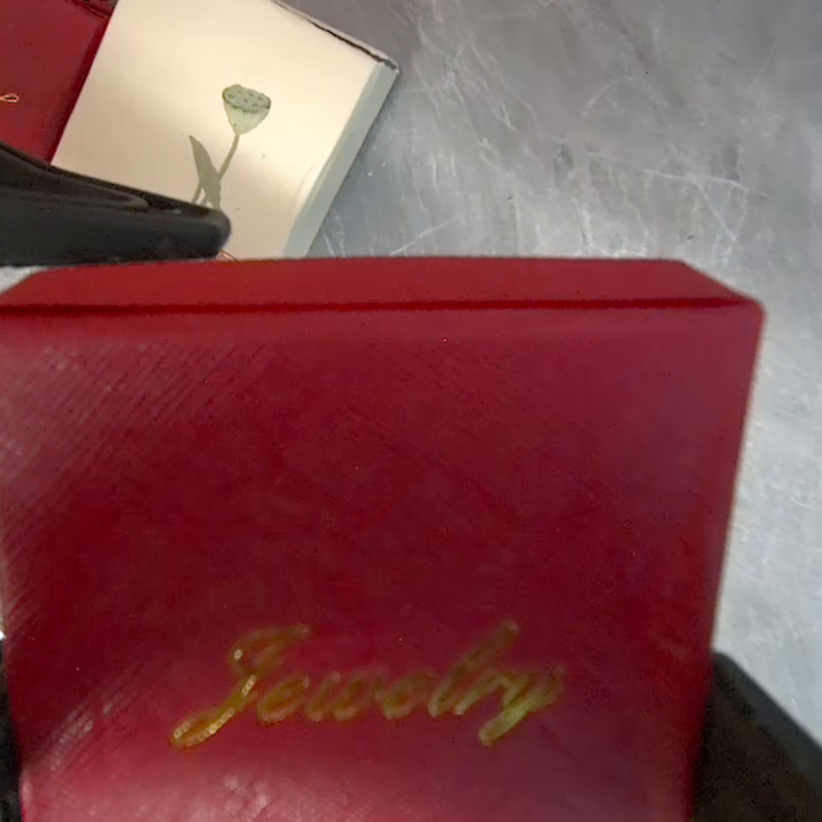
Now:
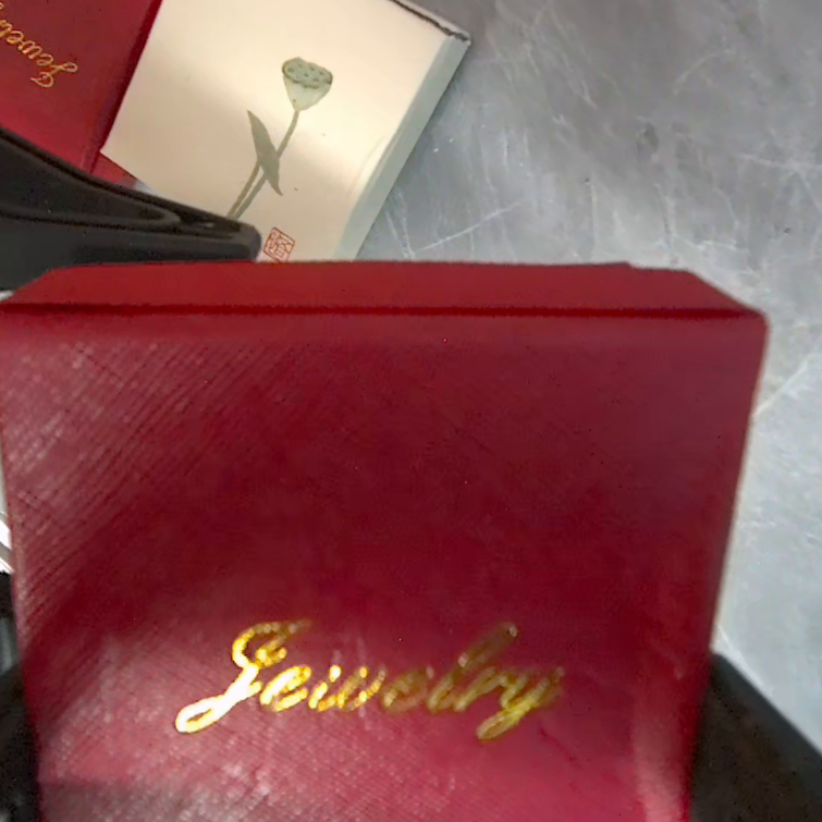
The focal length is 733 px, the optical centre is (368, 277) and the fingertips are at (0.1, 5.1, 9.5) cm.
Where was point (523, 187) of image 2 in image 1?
[452, 206]
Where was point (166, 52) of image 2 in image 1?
[108, 82]
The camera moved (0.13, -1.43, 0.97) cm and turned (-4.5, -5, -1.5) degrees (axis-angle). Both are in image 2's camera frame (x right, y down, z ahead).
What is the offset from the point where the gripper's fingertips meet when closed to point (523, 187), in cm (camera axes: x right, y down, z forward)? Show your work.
Match in image 1: (452, 206)
Lens distortion: small
Without the rotation = (452, 206) rotated by (4.5, 5, 1.5) degrees = (522, 149)
Shift in y = 149 - 187 = -38 px
Pixels from centre = 149 - 277 = -128 px
Depth = (focal length * move down - pixels from centre * move ahead) / shift = (733 * (-1.43) - (-128) * 0.97) / (-38) = (-1048.19 - (-124.16)) / (-38) = -924.03 / (-38) = 24.3 cm
Right of the camera ~ 5.2 cm
Down from the camera ~ -2.8 cm
From the fingertips = (right, down, depth) - fingertips = (5.2, -2.8, 24.3) - (0.1, 5.1, 9.5) = (5.1, -7.9, 14.8) cm
Between the fingers? no
